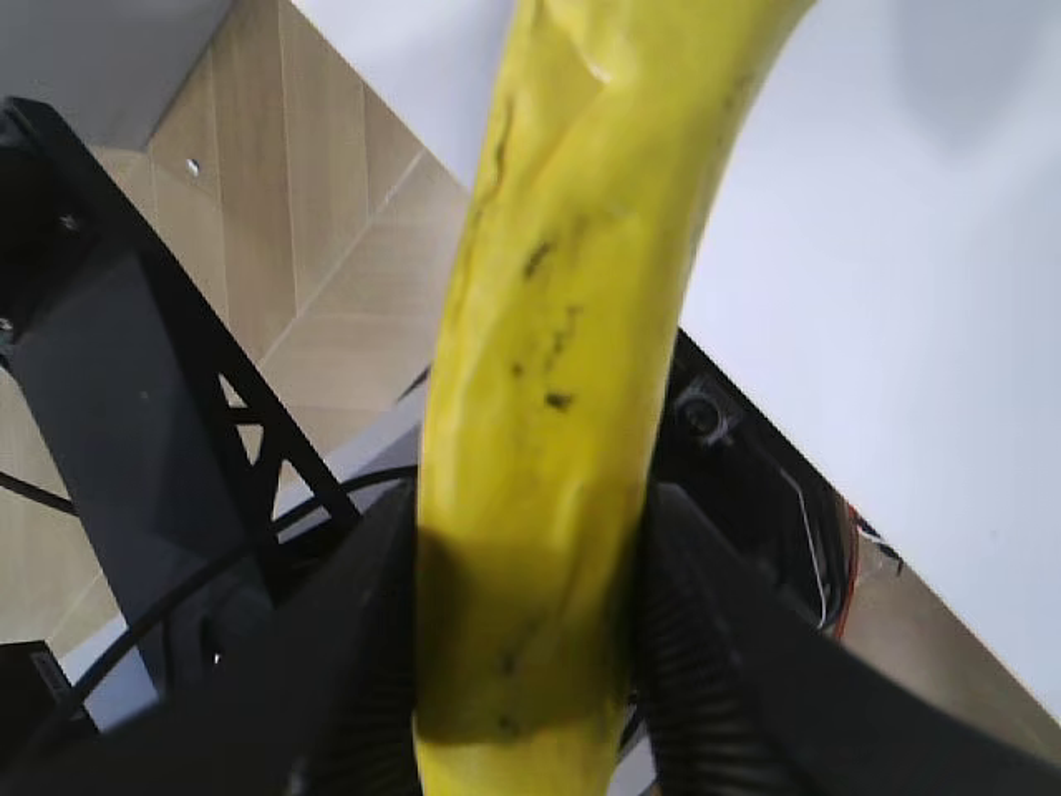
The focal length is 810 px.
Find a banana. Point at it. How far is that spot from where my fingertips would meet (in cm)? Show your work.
Where the fingertips would meet: at (526, 538), depth ≈ 12.1 cm
Banana: at (624, 95), depth ≈ 9.2 cm
Ahead = object depth − fingertip depth = 9.2 − 12.1 = -2.9 cm
Right of the fingertips ≈ 1.1 cm
Down from the fingertips ≈ -5.6 cm
Total distance = √(ahead² + right² + down²) = √((-2.9)² + 1.1² + (-5.6)²) = 6.4 cm
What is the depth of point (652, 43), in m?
0.091
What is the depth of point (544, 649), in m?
0.103
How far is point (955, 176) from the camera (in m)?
0.260
